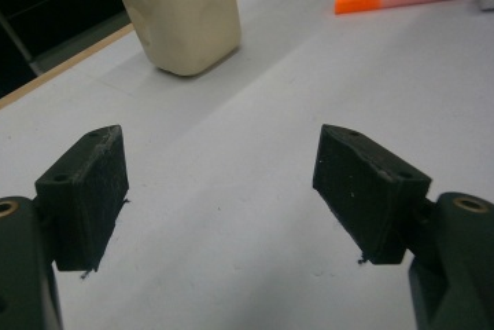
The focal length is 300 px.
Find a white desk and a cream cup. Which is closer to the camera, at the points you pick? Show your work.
White desk: pixel (244, 138), depth ≈ 20.6 cm
Cream cup: pixel (185, 30), depth ≈ 24.7 cm
Depths: 20.6 < 24.7
Answer: white desk
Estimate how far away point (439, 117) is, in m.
0.175
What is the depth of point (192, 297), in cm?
14.0
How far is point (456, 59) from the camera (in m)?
0.205
